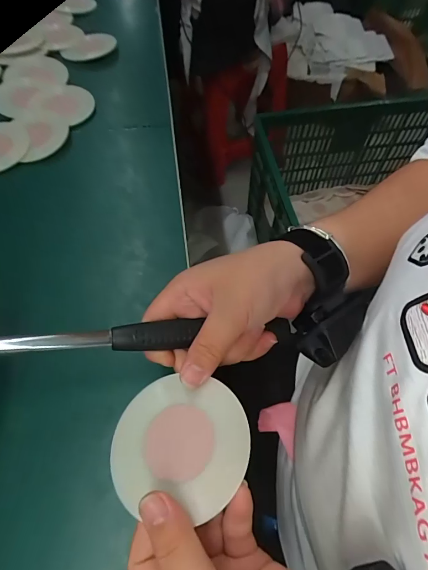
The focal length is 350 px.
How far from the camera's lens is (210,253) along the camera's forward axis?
3.146 feet

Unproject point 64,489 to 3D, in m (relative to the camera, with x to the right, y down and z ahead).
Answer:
(-0.108, 0.148, 0.252)

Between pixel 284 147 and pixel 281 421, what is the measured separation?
94.3 cm

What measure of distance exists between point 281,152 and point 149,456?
107.8cm

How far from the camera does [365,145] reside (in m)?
1.126

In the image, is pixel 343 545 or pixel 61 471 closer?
pixel 343 545

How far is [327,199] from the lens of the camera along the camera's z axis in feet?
3.962

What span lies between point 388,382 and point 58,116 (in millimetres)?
485

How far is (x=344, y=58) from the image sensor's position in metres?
1.425

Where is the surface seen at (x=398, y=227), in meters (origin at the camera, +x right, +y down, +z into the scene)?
(0.155, -0.048, 0.292)

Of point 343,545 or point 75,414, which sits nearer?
point 343,545

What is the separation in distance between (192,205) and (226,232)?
0.145 metres

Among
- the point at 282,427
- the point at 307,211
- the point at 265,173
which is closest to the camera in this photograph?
the point at 282,427

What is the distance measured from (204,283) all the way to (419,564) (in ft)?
0.600

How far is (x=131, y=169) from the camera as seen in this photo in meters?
0.420

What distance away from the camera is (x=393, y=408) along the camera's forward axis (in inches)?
7.11

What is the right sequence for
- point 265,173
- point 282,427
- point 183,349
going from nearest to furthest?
point 183,349 < point 282,427 < point 265,173

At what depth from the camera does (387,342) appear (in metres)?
0.198

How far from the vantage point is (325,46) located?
144.6 centimetres

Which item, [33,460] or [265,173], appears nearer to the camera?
[33,460]

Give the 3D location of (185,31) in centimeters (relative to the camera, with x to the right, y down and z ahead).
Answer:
(-7.4, -65.8, 90.5)

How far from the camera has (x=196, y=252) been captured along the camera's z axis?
0.944 metres

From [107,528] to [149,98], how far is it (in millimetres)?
486
